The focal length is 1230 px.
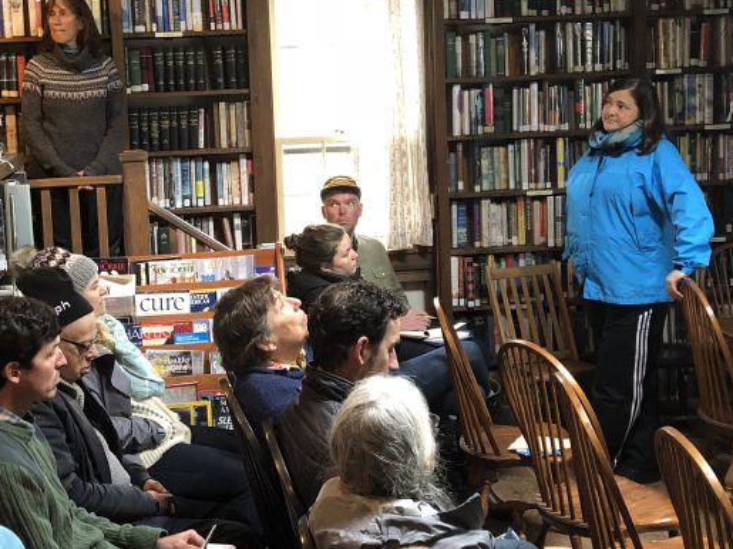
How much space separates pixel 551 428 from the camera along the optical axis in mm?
3487

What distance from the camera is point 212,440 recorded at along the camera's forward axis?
3.59m

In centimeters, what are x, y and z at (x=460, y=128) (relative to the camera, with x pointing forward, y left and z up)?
(632, -48, 75)

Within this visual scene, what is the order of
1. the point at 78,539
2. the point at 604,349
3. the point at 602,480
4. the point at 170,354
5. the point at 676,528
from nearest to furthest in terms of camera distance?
the point at 78,539, the point at 602,480, the point at 676,528, the point at 170,354, the point at 604,349

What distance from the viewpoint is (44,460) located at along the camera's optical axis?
2.39m

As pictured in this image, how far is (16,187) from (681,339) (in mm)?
3570

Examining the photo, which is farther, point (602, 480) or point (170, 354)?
point (170, 354)

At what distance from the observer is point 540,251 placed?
21.3 ft

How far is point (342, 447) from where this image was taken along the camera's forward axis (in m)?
2.23

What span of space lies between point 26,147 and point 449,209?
7.02 ft

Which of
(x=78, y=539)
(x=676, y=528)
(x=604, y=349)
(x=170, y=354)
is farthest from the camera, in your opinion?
(x=604, y=349)

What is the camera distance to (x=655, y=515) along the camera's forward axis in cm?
334

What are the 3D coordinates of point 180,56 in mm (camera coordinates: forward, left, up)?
(6104, 936, 1096)

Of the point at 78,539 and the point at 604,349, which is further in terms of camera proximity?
the point at 604,349

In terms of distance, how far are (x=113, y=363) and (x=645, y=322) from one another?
2325 mm

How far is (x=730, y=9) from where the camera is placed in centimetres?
638

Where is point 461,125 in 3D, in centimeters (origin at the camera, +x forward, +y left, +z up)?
(632, -49, 76)

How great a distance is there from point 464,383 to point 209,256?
1.11 metres

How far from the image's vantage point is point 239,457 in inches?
135

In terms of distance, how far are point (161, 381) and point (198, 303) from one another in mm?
462

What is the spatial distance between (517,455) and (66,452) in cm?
158

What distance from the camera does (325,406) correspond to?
9.23ft

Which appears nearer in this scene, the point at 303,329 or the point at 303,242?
the point at 303,329
